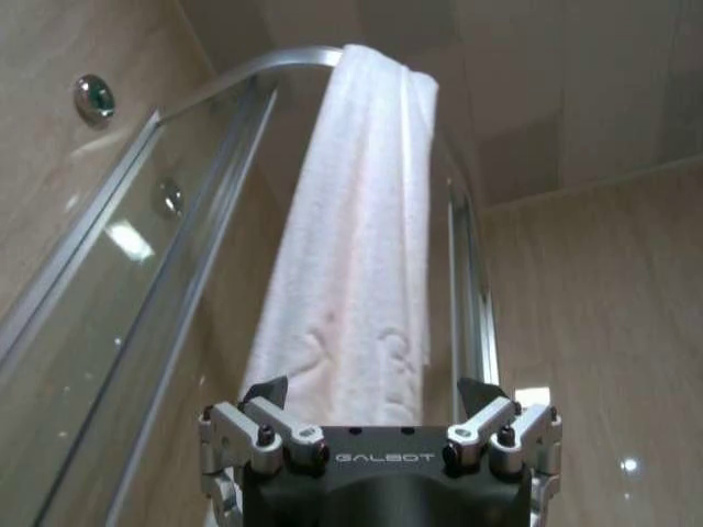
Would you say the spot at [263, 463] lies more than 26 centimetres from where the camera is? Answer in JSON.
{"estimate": false}
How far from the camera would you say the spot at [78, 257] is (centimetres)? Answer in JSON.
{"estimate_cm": 80.8}
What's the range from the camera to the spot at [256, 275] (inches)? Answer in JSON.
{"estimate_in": 56.6}
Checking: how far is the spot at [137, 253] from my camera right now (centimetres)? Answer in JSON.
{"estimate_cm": 94.2}
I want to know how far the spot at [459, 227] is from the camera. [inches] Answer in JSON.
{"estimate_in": 39.7}
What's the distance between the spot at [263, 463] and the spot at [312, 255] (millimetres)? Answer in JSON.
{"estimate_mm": 375}
